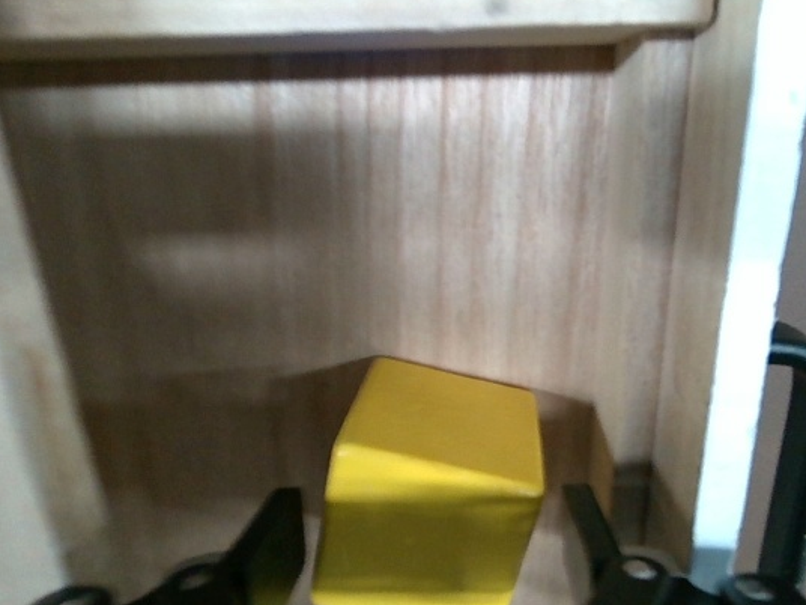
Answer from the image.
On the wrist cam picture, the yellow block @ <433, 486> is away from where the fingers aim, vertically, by 2.1 centimeters up.
